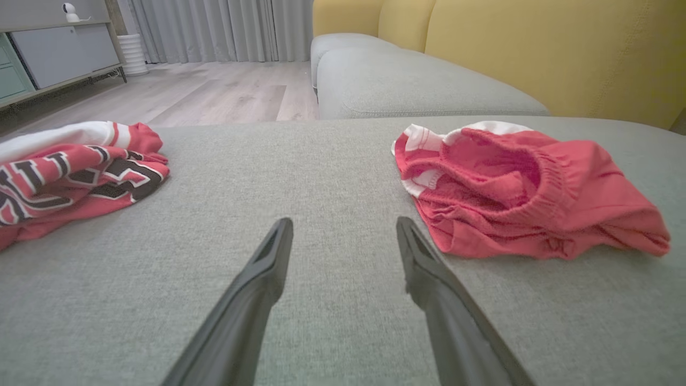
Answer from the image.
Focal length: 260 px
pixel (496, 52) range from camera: 0.911 m
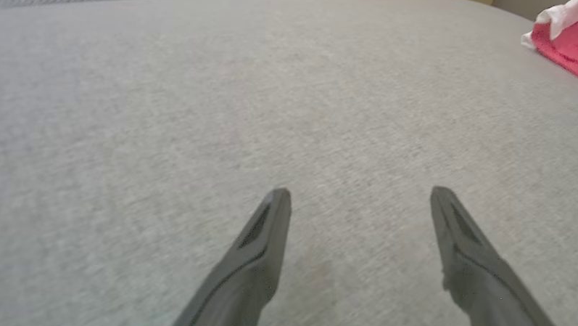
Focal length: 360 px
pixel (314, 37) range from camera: 0.245 m
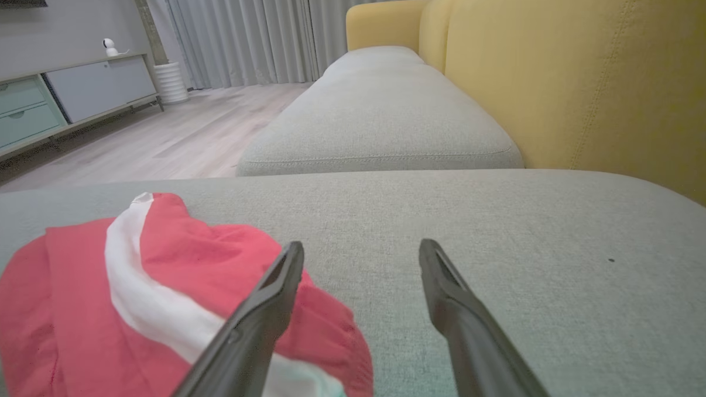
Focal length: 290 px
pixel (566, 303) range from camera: 0.168 m
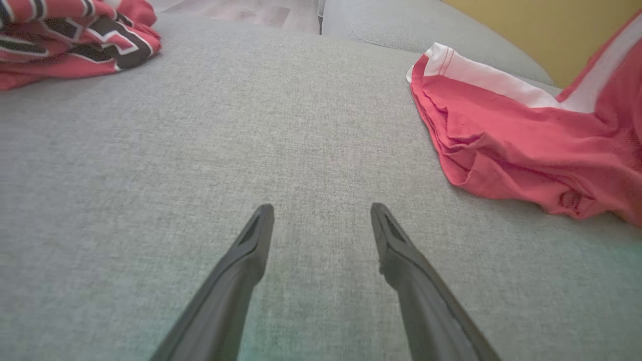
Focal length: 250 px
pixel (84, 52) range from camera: 0.173 m
